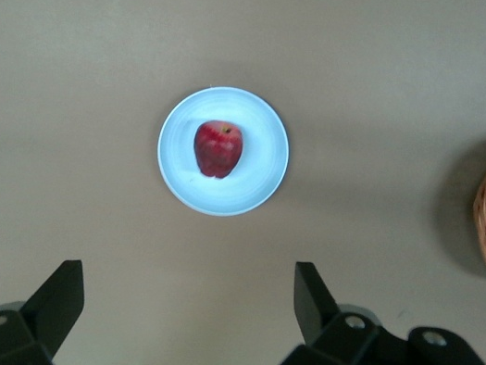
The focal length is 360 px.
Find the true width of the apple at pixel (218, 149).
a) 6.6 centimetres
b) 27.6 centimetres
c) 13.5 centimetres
a) 6.6 centimetres
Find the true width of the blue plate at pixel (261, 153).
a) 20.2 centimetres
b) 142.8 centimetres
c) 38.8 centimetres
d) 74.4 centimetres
a) 20.2 centimetres
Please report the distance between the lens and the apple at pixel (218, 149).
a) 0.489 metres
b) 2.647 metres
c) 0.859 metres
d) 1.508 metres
a) 0.489 metres
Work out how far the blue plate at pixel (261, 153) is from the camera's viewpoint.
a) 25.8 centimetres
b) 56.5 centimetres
b) 56.5 centimetres
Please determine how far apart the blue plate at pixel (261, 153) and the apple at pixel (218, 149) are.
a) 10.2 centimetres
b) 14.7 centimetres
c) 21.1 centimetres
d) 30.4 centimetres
a) 10.2 centimetres
